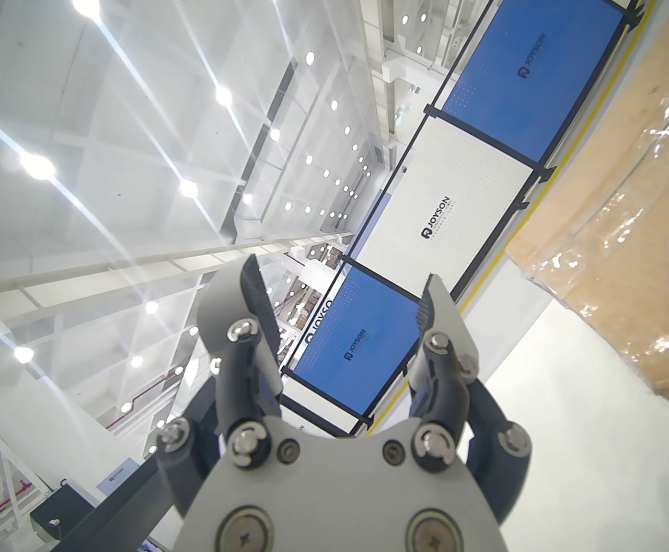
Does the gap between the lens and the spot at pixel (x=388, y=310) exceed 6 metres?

No.

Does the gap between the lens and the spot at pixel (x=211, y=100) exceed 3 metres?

Yes.

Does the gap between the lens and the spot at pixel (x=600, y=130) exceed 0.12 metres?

Yes.

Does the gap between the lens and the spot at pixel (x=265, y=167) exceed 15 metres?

No.

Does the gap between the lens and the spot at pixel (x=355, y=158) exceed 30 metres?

No.

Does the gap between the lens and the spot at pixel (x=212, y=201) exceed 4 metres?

Yes.

